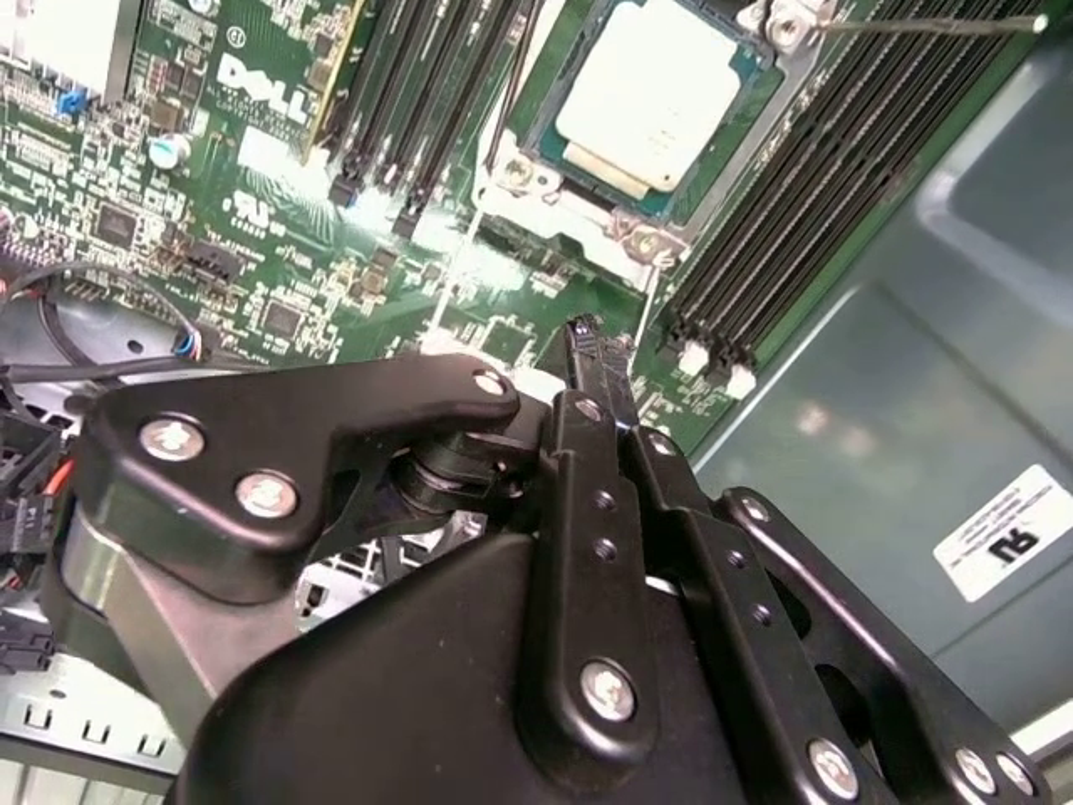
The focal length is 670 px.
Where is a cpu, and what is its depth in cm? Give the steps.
Location: (663, 101)
Opposite edges: (586, 62), (713, 135)
Apparent size = √((713 − 586)² + (135 − 62)²) = 146 px
True size ≈ 4.3 cm
Distance = focal length × true size / apparent size = 670 × 4.3 / 146 = 19.7 cm
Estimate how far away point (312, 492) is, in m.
0.075
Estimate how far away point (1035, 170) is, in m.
0.179
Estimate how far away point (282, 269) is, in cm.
22.4
